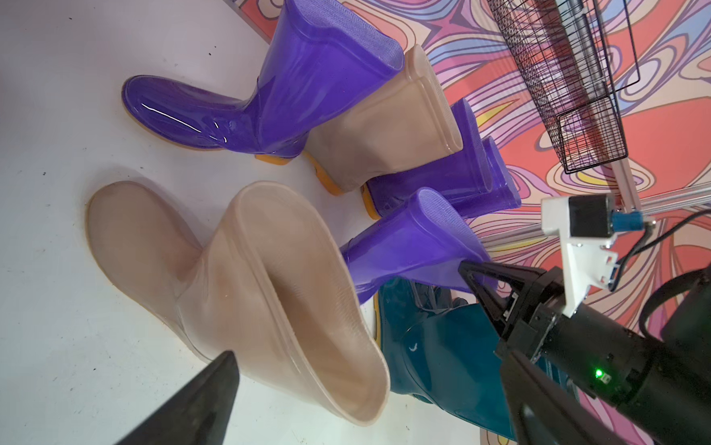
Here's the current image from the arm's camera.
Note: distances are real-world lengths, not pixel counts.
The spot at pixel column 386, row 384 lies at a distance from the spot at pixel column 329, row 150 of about 37.9 centimetres.
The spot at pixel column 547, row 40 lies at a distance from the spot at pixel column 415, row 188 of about 35.3 centimetres.
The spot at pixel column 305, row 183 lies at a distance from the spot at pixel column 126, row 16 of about 33.2 centimetres.
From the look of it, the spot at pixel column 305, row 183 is 52.6 centimetres from the camera.
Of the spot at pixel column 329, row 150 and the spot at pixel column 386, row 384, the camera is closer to the spot at pixel column 386, row 384.
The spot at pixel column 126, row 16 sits 38.5 centimetres from the camera.
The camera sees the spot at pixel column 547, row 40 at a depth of 47.4 centimetres.
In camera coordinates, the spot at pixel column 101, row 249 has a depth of 30.5 centimetres.
